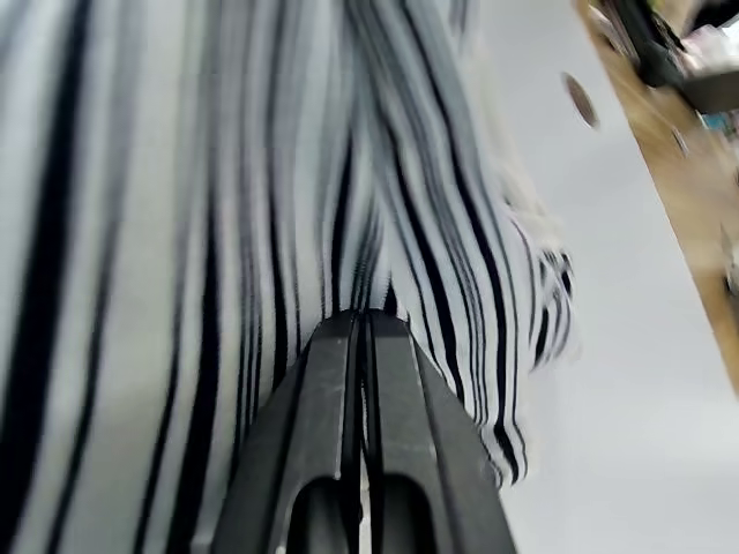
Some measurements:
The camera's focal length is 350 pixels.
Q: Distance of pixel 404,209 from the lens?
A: Pixel 404,209 sits about 10.9 centimetres away.
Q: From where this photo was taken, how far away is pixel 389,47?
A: It's roughly 10.6 centimetres from the lens.
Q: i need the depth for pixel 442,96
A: 11.3 centimetres from the camera.
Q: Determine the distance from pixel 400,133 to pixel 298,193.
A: 3.9 centimetres
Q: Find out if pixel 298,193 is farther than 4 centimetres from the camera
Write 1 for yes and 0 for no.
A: 1
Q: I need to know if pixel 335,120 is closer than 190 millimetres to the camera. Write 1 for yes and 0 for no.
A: 1
